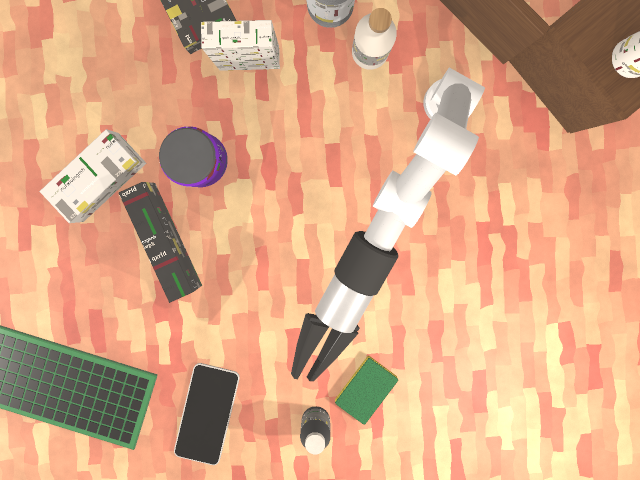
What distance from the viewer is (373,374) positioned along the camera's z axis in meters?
1.294

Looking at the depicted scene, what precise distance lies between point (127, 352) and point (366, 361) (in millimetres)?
395

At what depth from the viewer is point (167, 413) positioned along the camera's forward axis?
1.324 m

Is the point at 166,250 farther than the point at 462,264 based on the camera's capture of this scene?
No

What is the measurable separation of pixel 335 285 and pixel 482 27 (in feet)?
1.539

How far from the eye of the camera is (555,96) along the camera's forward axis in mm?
1221

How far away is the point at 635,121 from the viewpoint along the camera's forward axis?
1295 millimetres

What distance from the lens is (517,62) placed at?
125.9cm

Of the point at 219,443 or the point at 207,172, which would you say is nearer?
the point at 207,172

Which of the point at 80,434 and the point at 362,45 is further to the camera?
the point at 80,434

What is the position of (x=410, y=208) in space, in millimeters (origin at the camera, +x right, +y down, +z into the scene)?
(119, -41, 1046)

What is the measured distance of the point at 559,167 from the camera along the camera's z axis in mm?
1300

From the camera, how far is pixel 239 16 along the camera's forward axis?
4.227ft

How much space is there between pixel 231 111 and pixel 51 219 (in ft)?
1.132

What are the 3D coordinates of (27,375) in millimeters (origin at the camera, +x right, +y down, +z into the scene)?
(-479, 222, 1304)

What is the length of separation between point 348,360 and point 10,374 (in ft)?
1.820

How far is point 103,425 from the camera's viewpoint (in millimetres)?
1310
